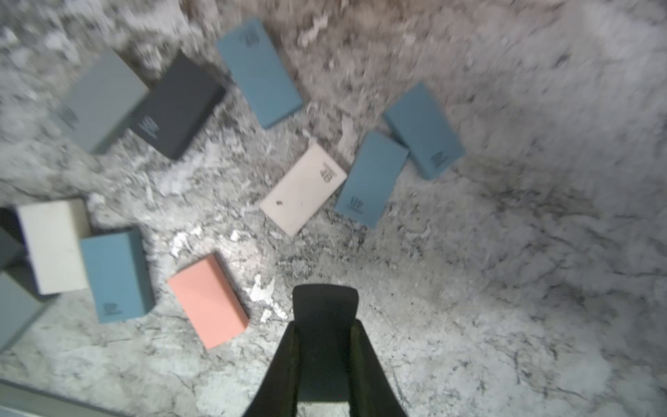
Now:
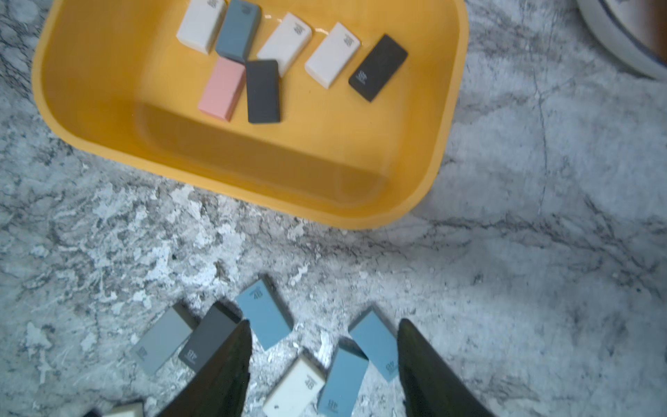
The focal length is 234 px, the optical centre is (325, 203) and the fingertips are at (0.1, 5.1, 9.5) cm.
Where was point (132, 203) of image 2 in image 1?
out of view
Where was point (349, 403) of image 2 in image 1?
[379, 202]
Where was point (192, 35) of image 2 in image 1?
out of view
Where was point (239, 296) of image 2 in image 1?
[222, 44]
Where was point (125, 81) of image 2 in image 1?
out of view
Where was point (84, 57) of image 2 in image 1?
out of view
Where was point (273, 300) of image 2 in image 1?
[276, 53]
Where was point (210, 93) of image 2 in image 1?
out of view
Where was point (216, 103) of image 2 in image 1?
out of view
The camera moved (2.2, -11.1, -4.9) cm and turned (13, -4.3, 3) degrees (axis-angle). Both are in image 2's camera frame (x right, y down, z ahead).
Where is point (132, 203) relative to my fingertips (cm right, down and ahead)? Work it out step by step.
Match in image 1: out of view, so can't triangulate
Depth by eye: about 19.9 cm
Right of the camera = (x - centre x) * depth / focal length = (132 - 325) * 19.9 / 234 = -16.4 cm
Down from the camera = (y - centre y) * depth / focal length = (203 - 203) * 19.9 / 234 = 0.0 cm
Offset = (right, down, depth) - fingertips = (-16.4, 0.0, 19.9) - (0.1, 5.1, 9.5) = (-16.5, -5.1, 10.4) cm
Is that point where the fingertips would close? no
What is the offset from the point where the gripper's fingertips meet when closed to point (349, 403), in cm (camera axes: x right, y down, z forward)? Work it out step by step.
Match in image 1: (379, 202)
Lens distortion: small, but non-square pixels can throw off triangulation
Depth by eye: about 17.3 cm
Right of the camera: about 1.8 cm
Down from the camera: about 13.9 cm
Offset = (right, down, depth) - fingertips = (1.8, 13.9, 17.3) - (0.1, 5.1, 9.5) = (1.7, 8.8, 7.8) cm
Is that point where the fingertips would close? no
